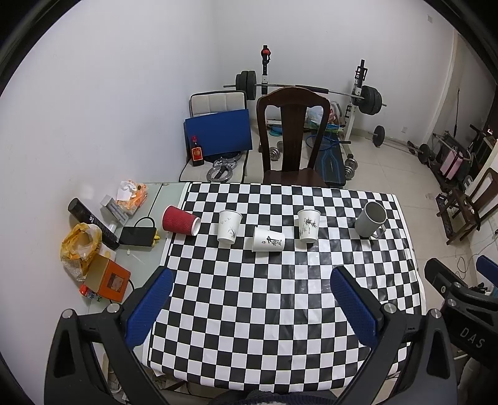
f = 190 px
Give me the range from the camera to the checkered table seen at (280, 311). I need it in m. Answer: Around 0.440 m.
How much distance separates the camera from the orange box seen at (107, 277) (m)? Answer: Around 0.401 m.
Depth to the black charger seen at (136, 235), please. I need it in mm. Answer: Around 567 mm.
